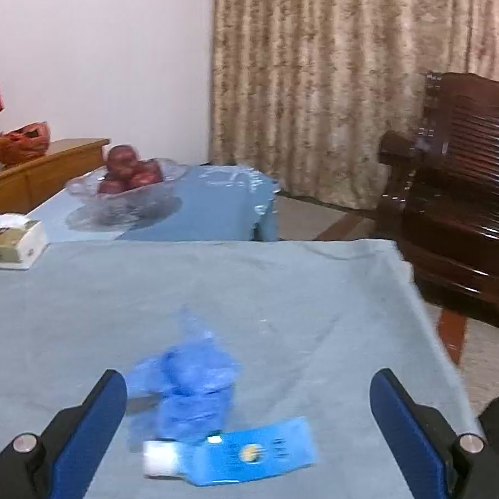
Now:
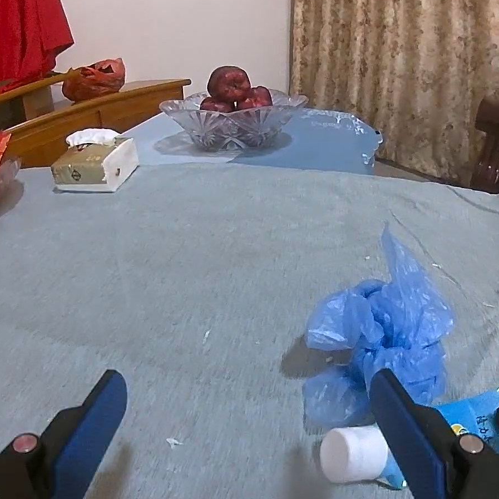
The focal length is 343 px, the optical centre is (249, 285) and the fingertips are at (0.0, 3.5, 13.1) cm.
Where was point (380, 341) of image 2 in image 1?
[171, 391]
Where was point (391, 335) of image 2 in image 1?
[178, 386]
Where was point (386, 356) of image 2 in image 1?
[170, 402]
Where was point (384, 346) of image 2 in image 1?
[174, 394]
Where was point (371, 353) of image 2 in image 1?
[166, 398]
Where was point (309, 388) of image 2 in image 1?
[134, 422]
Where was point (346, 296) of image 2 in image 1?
[148, 361]
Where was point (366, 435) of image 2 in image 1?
[159, 446]
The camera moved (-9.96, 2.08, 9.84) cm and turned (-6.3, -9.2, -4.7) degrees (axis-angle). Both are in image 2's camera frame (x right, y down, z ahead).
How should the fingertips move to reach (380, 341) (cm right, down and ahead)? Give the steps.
In image 1: (171, 391)
Lens distortion: too large to triangulate
Estimated depth ~ 18.1 cm
Right of the camera ~ 7.3 cm
Down from the camera ~ 3.2 cm
Offset = (right, down, depth) - fingertips = (7.3, 3.2, 18.1) - (0.0, 3.5, 13.1) = (7.3, -0.3, 5.0) cm
Between the fingers? no
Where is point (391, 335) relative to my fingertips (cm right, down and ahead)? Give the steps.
In image 1: (178, 386)
Lens distortion: too large to triangulate
Estimated depth ~ 18.1 cm
Right of the camera ~ 8.0 cm
Down from the camera ~ 2.8 cm
Offset = (right, down, depth) - fingertips = (8.0, 2.8, 18.1) - (0.0, 3.5, 13.1) = (8.0, -0.7, 5.0) cm
Between the fingers? no
